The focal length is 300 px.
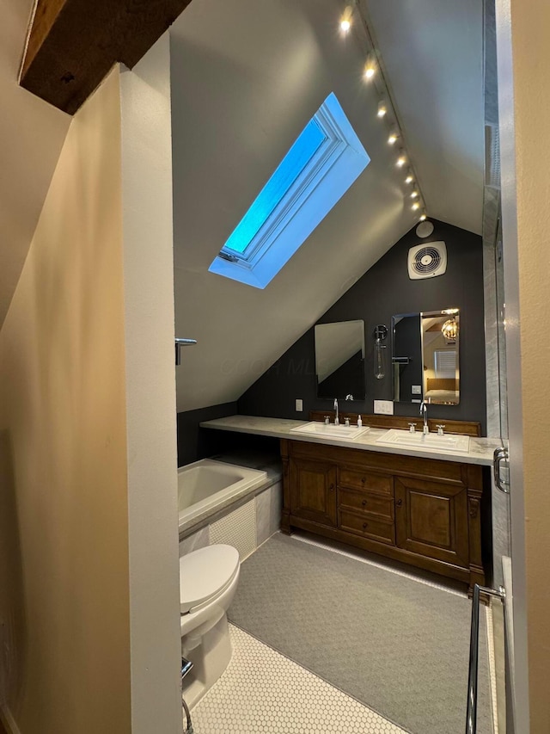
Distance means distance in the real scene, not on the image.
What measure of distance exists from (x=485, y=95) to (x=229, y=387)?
2573mm

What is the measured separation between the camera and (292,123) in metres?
1.36

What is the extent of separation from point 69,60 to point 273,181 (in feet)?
4.72

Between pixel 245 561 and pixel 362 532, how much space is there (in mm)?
873

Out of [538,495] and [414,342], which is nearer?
[538,495]

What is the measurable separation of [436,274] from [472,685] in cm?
232

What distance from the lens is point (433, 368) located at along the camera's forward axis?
233 centimetres

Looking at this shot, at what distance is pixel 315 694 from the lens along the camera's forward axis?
1.29m

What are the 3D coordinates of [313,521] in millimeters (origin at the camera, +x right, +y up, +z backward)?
(303, -1218, -2375)

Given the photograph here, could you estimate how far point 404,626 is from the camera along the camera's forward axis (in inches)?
63.8

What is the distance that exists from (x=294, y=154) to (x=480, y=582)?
2.77 m

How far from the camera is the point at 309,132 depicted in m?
1.76

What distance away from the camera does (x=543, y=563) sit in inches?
11.4

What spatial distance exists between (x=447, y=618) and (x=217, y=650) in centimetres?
125

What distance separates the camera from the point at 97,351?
722 mm

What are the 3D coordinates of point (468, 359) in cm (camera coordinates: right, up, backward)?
(142, 6, -220)

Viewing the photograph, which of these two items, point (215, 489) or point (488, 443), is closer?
point (488, 443)

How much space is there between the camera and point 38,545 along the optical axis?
1.04m

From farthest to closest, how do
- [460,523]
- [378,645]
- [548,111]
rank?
[460,523] → [378,645] → [548,111]

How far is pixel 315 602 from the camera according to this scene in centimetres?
179

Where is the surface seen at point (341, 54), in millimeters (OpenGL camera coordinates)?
(258, 1210, -1164)

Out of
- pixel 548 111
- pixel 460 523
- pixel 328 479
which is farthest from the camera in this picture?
pixel 328 479

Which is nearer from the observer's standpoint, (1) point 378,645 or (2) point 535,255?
(2) point 535,255
